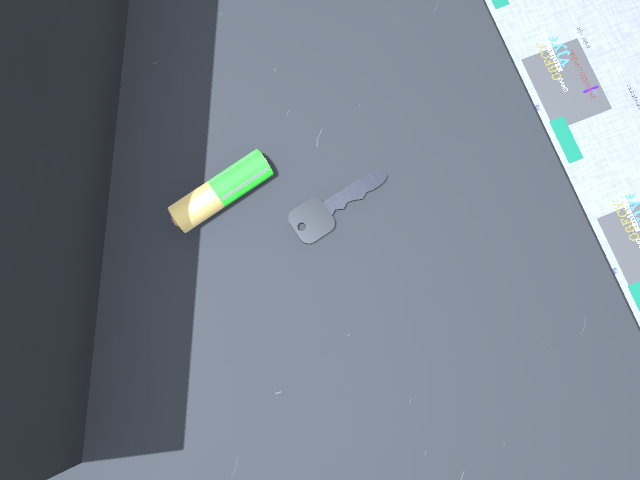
How far away from the viewer does the battery near [220, 191] sit? (in centimeters) Round it. Tell me briefly. Answer: The camera is 29 cm from the battery near [220, 191].
If I'm looking through this camera, how far away is the key near [324, 211]? (in centimeters) Round it. Tell me briefly. Answer: Close to 30 cm.
Estimate, in the real 3D scene, the distance from the key near [324, 211] to the battery near [220, 191]. (in centimeters) Round it. Tell me briefly. Answer: Roughly 5 cm in a straight line.
So how far away from us is the spot at pixel [418, 428] in this picture? (in centimeters) Round it. Tell me briefly. Answer: Estimated at 29 cm.
Say how far the spot at pixel [626, 397] is from the spot at pixel [418, 428]. (in centimeters) Round it. Tell me briefly. Answer: roughly 10 cm
